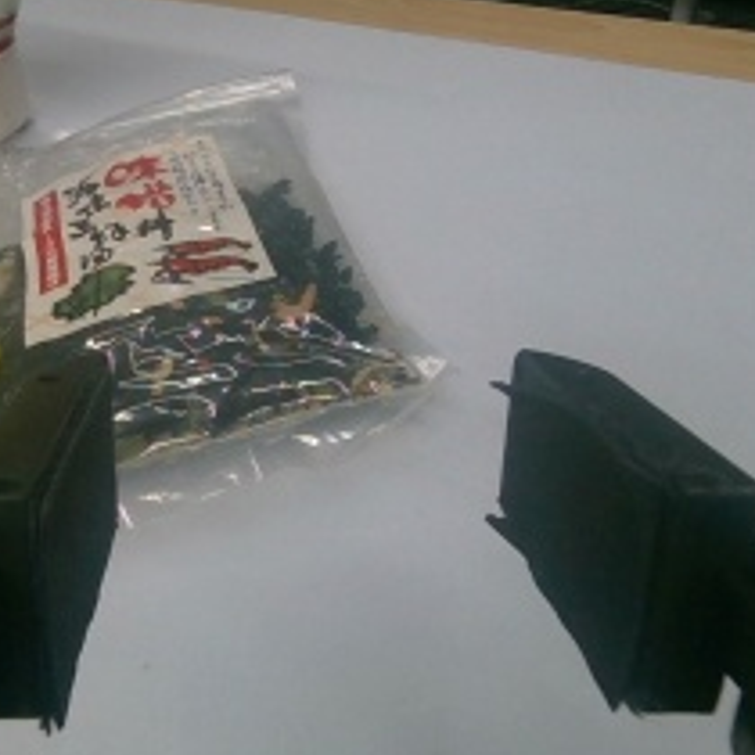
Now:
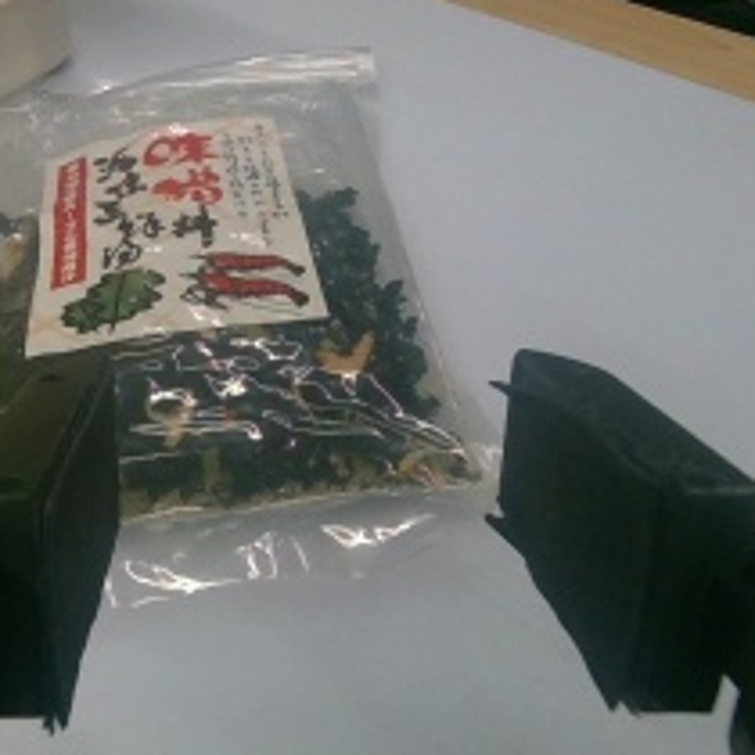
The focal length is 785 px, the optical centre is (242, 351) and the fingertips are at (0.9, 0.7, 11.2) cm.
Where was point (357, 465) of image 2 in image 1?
[316, 387]
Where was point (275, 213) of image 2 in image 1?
[221, 206]
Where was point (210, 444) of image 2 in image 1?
[189, 389]
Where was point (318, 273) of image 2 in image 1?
[264, 245]
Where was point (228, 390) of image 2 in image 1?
[198, 344]
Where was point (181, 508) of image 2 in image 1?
[173, 441]
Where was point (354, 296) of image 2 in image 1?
[296, 258]
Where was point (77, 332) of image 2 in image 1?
[67, 321]
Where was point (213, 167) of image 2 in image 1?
[165, 179]
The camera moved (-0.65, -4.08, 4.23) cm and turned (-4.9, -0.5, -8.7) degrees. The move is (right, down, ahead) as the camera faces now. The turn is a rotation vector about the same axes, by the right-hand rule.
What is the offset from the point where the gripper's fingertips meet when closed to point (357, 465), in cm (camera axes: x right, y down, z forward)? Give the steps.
In image 1: (316, 387)
Lens distortion: small
Without the rotation = (316, 387) rotated by (4.9, 0.5, 8.7) degrees = (322, 331)
Disparity in y = 331 - 465 = -134 px
Pixels from centre = 331 - 351 = -20 px
Depth = (focal length * move down - pixels from centre * move ahead) / disparity = (785 * (-4.08) - (-20) * 4.23) / (-134) = (-3202.8 - (-84.6)) / (-134) = -3118.2 / (-134) = 23.3 cm
Right of the camera = (x - centre x) * depth / focal length = (357 - 242) * 23.3 / 785 = 3.4 cm
Down from the camera = (y - centre y) * depth / focal length = (465 - 351) * 23.3 / 785 = 3.4 cm
From the fingertips = (right, down, depth) - fingertips = (3.4, 3.4, 23.3) - (0.9, 0.7, 11.2) = (2.5, 2.7, 12.1) cm
Is that point where the fingertips would close? no
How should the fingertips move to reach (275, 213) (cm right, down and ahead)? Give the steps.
In image 1: (221, 206)
Lens distortion: small
Without the rotation = (221, 206) rotated by (4.9, 0.5, 8.7) degrees = (255, 135)
Disparity in y = 135 - 213 = -78 px
Pixels from centre = 135 - 351 = -216 px
Depth = (focal length * move down - pixels from centre * move ahead) / disparity = (785 * (-4.08) - (-216) * 4.23) / (-78) = (-3202.8 - (-913.68)) / (-78) = -2289.12 / (-78) = 29.3 cm
Right of the camera = (x - centre x) * depth / focal length = (275 - 242) * 29.3 / 785 = 1.2 cm
Down from the camera = (y - centre y) * depth / focal length = (213 - 351) * 29.3 / 785 = -5.2 cm
From the fingertips = (right, down, depth) - fingertips = (1.2, -5.2, 29.3) - (0.9, 0.7, 11.2) = (0.3, -5.9, 18.1) cm
Is that point where the fingertips would close? no
